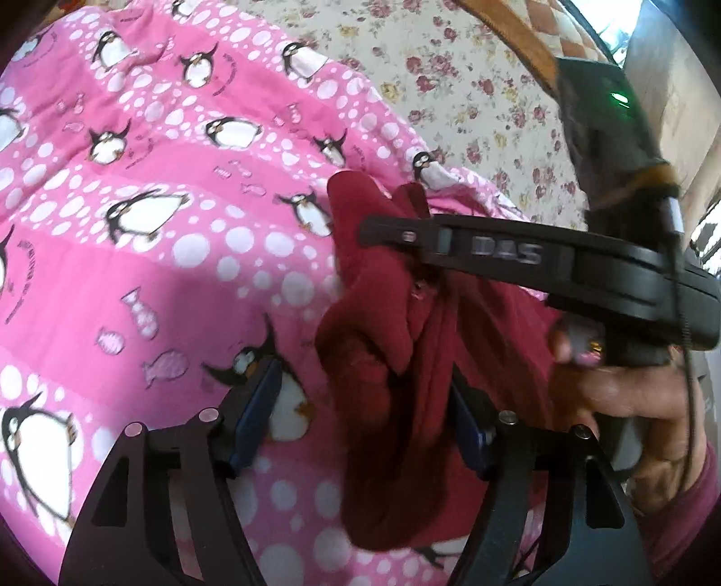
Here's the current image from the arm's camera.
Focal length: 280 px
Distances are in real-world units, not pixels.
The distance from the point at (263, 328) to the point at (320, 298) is forty millimetres.
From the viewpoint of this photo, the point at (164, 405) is eighty-one millimetres away.
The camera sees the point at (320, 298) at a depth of one hundred fifty-three millimetres.
